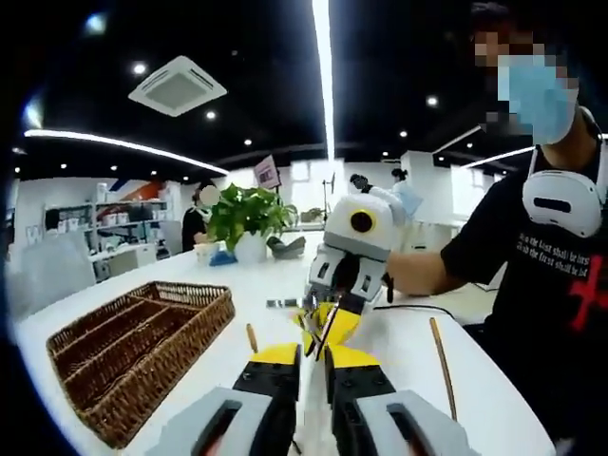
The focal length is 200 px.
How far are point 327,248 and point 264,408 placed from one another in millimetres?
182

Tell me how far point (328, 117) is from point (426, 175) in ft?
8.237

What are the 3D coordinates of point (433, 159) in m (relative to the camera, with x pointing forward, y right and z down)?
(3.717, 2.713, -2.015)

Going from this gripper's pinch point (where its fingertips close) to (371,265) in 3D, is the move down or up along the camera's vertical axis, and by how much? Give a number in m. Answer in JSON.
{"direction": "up", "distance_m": 0.030}

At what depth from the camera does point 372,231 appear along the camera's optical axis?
0.197 m

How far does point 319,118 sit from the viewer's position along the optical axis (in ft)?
10.335

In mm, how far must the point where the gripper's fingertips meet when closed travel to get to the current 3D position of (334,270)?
84

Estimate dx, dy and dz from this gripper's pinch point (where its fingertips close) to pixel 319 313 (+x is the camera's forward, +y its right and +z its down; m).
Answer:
(0.034, 0.006, 0.004)

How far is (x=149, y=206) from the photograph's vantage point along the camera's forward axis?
2.747 meters

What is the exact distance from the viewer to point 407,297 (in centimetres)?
37.0

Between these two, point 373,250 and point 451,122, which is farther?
point 451,122

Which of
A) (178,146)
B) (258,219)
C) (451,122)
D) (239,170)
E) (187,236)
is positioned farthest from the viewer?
(239,170)

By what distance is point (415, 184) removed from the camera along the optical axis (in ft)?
12.540

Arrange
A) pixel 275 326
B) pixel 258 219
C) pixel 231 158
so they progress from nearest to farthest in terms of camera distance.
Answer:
pixel 275 326, pixel 258 219, pixel 231 158

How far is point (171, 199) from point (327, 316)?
6260 millimetres

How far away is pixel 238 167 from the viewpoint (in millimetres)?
5198

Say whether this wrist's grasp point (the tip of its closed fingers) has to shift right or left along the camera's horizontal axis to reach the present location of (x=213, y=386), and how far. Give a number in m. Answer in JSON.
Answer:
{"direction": "left", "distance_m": 0.112}

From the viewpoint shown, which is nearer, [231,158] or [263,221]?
[263,221]

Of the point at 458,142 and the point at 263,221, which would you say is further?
the point at 458,142

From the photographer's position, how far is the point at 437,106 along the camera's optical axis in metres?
2.152

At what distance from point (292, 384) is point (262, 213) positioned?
677 mm

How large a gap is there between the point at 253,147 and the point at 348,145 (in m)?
2.260

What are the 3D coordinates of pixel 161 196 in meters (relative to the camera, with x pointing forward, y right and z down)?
(4.291, -4.290, -1.422)

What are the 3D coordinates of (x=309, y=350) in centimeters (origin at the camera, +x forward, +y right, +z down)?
(13.3, -0.4, 7.5)

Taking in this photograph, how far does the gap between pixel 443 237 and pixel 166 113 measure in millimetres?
4489

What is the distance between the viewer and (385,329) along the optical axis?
0.898 ft

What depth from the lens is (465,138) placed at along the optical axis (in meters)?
2.934
